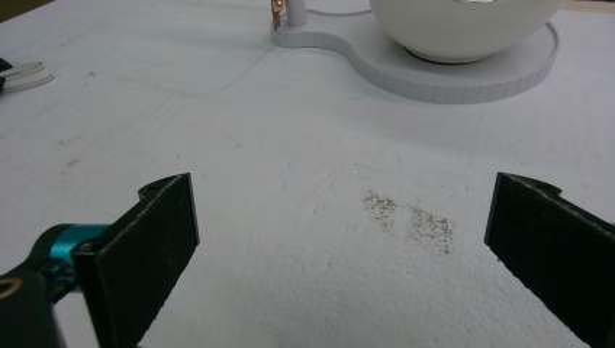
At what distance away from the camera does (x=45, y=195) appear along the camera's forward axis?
0.703 feet

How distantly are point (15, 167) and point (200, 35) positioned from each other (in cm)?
22.1

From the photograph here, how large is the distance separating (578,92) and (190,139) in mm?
282

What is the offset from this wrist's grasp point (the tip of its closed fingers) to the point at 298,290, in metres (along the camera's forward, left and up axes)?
(0.038, 0.013, -0.050)

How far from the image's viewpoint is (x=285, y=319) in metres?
0.142

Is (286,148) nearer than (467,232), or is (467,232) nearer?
(467,232)

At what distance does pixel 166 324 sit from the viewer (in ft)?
0.481

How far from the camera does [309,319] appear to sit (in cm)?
14.1

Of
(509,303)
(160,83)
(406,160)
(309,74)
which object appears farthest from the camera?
(160,83)

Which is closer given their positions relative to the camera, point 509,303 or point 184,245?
point 184,245

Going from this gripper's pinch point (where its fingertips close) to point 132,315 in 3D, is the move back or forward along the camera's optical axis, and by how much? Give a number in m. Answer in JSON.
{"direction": "back", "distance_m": 0.048}

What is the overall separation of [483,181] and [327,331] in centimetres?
12.1

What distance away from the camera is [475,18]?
0.625 feet

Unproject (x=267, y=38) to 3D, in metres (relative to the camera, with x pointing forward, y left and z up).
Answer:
(0.336, 0.042, 0.144)

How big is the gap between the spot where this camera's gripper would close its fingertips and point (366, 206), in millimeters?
71

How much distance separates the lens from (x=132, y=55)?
1.140 feet

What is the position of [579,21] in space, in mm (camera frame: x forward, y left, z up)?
(286, -248, 139)

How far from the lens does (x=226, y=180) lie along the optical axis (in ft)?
0.669

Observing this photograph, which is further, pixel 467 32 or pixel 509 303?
pixel 467 32

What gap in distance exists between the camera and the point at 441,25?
20.0 cm

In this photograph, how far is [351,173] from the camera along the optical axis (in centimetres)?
19.6

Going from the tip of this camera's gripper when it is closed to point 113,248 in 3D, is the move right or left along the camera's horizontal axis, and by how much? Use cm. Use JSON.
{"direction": "left", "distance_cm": 4.6}

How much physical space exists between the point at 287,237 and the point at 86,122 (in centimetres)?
21.8

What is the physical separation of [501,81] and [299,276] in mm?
193

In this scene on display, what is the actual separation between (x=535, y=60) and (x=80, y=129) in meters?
0.365

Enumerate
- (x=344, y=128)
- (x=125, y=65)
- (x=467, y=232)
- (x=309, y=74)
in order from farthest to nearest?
(x=125, y=65) > (x=309, y=74) > (x=344, y=128) > (x=467, y=232)

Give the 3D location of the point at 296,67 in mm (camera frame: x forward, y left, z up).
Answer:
(289, 10, 97)
